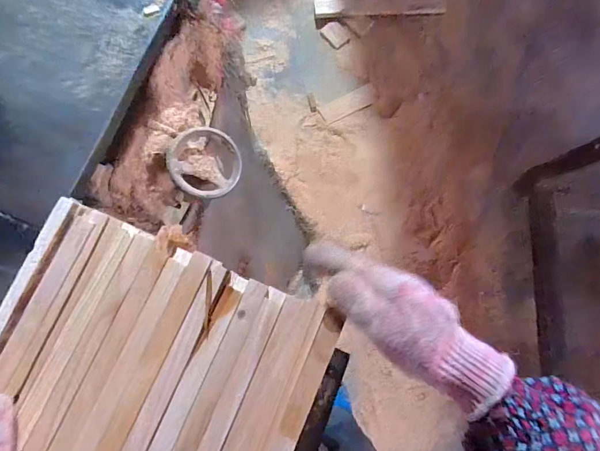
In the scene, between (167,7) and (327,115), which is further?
(327,115)

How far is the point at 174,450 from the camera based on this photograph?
32.1 centimetres

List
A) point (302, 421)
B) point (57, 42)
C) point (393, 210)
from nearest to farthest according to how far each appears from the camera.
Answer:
point (302, 421) → point (57, 42) → point (393, 210)

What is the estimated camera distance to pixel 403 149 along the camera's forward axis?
124.3 centimetres

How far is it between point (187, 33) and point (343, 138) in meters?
0.77

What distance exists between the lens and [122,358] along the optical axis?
333mm

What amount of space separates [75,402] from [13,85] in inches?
14.60

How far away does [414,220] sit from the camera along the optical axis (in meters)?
1.19

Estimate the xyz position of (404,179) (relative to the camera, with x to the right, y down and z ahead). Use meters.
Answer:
(0.336, -0.149, 1.217)

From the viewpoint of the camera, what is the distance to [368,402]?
1155mm

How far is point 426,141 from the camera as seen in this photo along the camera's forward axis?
123.6cm

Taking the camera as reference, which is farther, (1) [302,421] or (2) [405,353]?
(1) [302,421]

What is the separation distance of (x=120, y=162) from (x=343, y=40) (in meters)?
1.04

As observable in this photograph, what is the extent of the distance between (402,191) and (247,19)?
2.605 ft

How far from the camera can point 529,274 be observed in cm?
111.3

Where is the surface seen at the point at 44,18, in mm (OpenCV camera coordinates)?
(-314, -254, 465)

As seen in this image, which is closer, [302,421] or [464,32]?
[302,421]

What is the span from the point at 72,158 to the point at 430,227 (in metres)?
1.01

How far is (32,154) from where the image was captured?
17.32 inches

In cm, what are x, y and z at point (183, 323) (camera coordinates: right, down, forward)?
(-10.4, 8.8, 33.9)

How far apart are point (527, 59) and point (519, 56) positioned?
3.9cm

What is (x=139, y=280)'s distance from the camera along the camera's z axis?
345 millimetres

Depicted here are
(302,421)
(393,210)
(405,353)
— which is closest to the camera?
(405,353)
